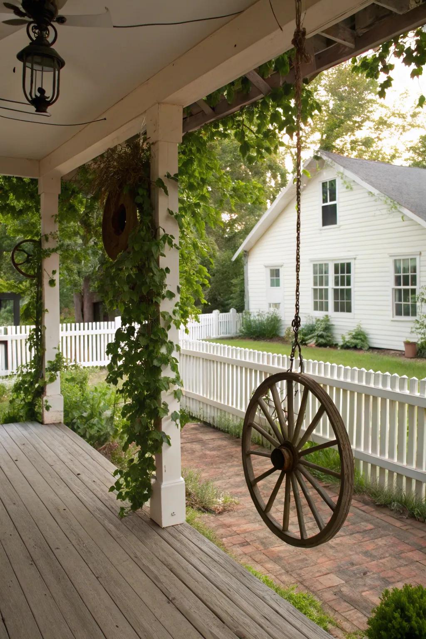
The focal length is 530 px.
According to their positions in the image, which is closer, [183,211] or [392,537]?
[392,537]

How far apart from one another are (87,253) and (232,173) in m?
13.6

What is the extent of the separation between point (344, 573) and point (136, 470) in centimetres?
138

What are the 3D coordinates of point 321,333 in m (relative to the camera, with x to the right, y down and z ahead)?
(2.63, 0.35, 12.78)

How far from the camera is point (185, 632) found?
212cm

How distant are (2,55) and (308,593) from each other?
11.2ft

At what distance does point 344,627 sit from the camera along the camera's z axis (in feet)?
8.53

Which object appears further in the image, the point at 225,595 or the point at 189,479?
the point at 189,479

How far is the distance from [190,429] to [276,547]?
10.6 feet

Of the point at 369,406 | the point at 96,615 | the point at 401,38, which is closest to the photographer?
the point at 96,615

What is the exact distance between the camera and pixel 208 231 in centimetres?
1969

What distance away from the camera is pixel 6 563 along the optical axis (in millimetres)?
2715

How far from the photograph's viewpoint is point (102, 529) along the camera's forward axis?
122 inches

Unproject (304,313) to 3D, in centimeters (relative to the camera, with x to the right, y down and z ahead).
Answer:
(241, -17, 1391)

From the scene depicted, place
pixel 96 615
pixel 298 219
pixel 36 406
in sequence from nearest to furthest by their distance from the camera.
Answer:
pixel 298 219, pixel 96 615, pixel 36 406

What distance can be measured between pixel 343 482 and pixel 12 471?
315cm

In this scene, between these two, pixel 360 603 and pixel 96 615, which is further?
pixel 360 603

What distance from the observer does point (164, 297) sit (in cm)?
306

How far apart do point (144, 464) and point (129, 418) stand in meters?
0.28

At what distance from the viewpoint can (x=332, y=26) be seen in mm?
2654

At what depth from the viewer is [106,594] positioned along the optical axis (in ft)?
7.91

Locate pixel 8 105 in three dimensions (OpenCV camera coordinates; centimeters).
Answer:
(-142, -148, 367)

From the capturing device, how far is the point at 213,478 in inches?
190
